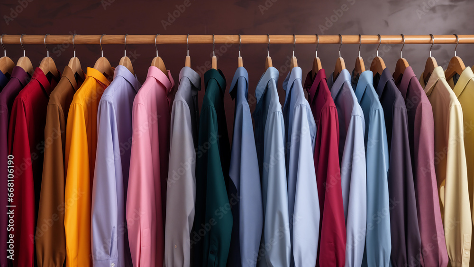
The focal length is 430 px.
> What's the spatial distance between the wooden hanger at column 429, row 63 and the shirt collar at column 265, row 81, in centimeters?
60.6 cm
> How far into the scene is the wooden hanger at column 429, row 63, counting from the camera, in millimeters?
1546 mm
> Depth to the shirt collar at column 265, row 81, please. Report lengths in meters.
1.439 m
